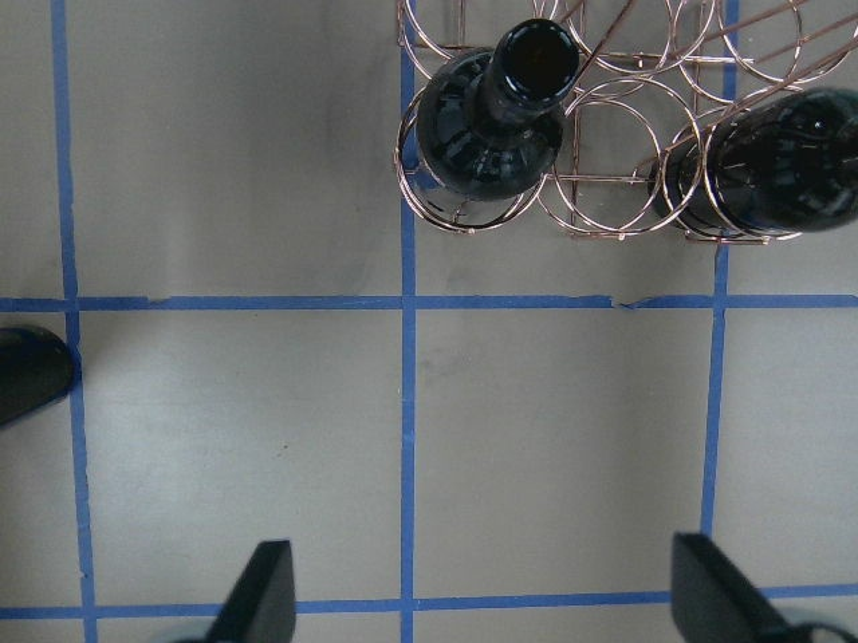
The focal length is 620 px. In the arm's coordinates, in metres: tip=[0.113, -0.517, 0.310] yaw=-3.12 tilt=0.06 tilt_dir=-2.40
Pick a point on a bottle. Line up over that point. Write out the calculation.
Bottle: at (489, 114)
Where the gripper would land: (431, 377)
Gap right in the picture ≈ 0.018 m
Gap up in the picture ≈ 0.137 m
Picture right, in the arm's axes = (cos(yaw), sin(yaw)) = (cos(-3.12), sin(-3.12)) = (-1.000, -0.022)
Picture up, in the arm's axes = (-sin(yaw), cos(yaw)) = (0.022, -1.000)
Move = gap right · picture right + gap up · picture up = 0.018 · (-1.000, -0.022) + 0.137 · (0.022, -1.000) = (-0.015, -0.137) m
New position = tip + move = (0.113, -0.517) + (-0.015, -0.137) = (0.098, -0.654) m
Distance to move = √((-0.015)² + (-0.137)²) = 0.138 m
Lined up to begin with (within 0.02 m)? 0.138 ≥ 0.02, so no
